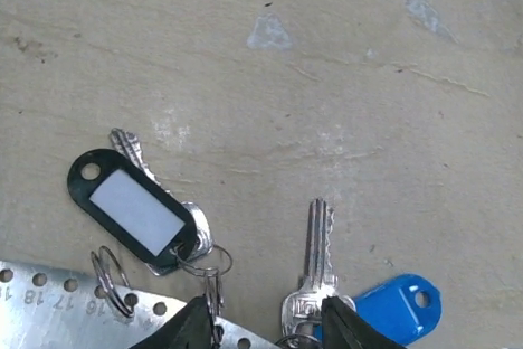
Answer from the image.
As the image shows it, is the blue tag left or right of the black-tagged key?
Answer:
Right
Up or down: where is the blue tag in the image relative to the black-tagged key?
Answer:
Down
